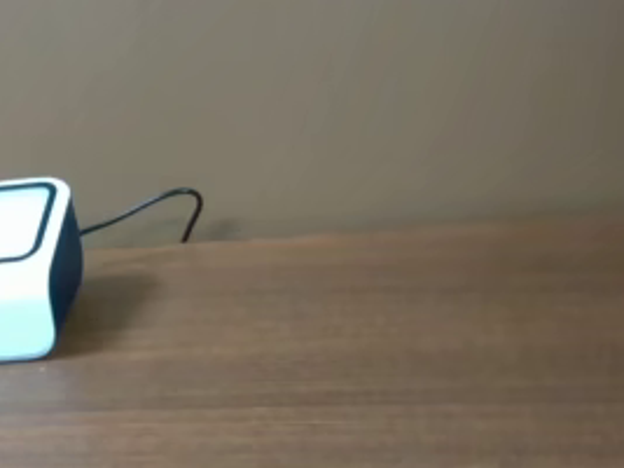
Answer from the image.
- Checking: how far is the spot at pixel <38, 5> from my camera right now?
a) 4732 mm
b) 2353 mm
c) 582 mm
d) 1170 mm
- c
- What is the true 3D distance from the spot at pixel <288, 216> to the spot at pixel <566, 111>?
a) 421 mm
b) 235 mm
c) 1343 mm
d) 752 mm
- b
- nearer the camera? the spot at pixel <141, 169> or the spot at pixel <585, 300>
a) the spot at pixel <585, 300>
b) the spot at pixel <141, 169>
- a
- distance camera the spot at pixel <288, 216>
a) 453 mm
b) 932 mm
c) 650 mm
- c
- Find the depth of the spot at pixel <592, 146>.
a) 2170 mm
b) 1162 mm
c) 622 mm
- c
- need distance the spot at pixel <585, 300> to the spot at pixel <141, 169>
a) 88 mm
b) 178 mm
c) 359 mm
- c
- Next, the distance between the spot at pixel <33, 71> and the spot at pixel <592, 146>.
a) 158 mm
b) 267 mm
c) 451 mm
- c
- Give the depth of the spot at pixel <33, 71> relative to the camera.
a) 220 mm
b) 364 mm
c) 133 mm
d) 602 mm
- d
